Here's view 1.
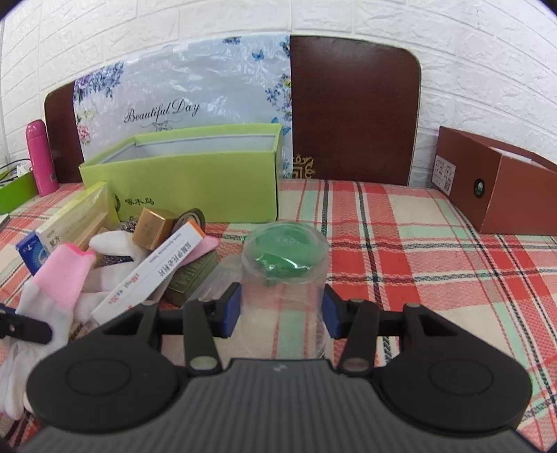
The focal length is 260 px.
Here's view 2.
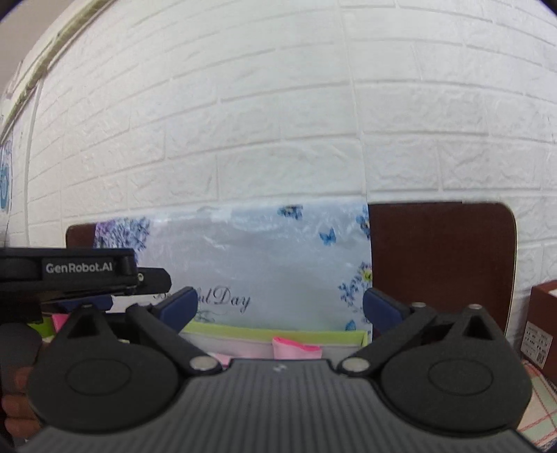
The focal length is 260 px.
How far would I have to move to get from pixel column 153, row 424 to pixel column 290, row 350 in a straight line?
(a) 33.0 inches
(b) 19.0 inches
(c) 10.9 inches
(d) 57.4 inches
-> (c) 10.9 inches
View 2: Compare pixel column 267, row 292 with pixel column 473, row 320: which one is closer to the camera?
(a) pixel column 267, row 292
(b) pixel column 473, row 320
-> (b) pixel column 473, row 320
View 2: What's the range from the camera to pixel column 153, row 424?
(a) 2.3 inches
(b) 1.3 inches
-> (b) 1.3 inches
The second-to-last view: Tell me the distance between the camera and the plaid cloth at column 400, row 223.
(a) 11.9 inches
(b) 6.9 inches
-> (a) 11.9 inches
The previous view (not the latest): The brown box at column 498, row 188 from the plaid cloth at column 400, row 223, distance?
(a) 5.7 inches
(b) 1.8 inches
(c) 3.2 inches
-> (a) 5.7 inches
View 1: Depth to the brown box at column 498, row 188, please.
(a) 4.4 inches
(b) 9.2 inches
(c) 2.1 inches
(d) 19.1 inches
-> (b) 9.2 inches
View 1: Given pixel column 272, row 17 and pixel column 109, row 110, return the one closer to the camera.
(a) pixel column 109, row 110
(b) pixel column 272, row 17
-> (b) pixel column 272, row 17
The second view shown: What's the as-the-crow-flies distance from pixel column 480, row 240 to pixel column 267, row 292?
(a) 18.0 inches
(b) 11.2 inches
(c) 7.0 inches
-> (b) 11.2 inches
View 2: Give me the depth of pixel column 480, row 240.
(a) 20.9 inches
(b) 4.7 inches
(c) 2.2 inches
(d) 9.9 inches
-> (d) 9.9 inches
